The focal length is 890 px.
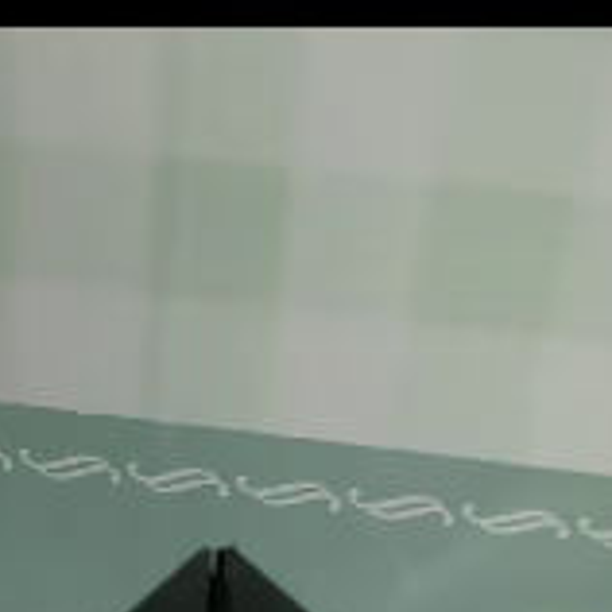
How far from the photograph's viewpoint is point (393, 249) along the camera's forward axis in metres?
0.278

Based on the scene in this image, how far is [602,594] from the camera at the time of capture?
0.993 feet

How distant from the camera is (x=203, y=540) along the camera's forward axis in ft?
0.964

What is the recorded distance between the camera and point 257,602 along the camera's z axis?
0.157 m

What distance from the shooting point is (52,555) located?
294 mm

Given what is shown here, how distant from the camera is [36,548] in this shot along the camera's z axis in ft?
0.963

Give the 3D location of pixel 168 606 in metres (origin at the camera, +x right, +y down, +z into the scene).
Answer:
(-0.024, 0.053, 0.153)

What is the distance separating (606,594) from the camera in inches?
11.91

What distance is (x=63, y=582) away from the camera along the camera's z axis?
0.296m

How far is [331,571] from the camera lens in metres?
0.298
